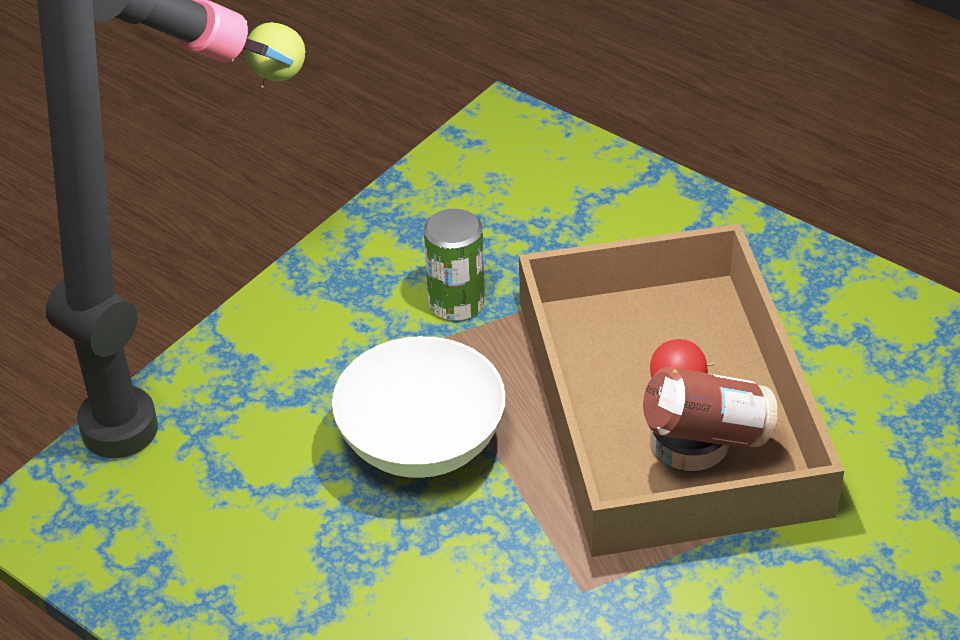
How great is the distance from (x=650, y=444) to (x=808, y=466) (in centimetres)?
16.9

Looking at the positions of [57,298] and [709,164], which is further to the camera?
[709,164]

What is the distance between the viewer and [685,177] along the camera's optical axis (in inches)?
90.58

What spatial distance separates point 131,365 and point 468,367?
4.044 feet

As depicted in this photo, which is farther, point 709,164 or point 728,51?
point 728,51

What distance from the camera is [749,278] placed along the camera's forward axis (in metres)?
2.083

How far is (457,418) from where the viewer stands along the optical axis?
201.6cm

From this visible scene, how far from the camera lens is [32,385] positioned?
307.8 cm

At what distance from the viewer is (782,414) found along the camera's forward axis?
2.013 m

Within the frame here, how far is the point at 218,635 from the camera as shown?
1.829 m

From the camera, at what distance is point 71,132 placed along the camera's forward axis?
1728 millimetres

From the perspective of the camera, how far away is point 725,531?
189.6 centimetres

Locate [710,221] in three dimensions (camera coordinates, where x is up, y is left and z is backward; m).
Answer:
(0.120, -0.280, -2.242)

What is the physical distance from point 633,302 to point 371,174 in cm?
137.6

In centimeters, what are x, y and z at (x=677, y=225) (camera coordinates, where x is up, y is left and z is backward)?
(11.5, -24.0, -223.8)

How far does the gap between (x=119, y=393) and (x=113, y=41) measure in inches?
76.72

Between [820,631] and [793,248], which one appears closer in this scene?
[820,631]
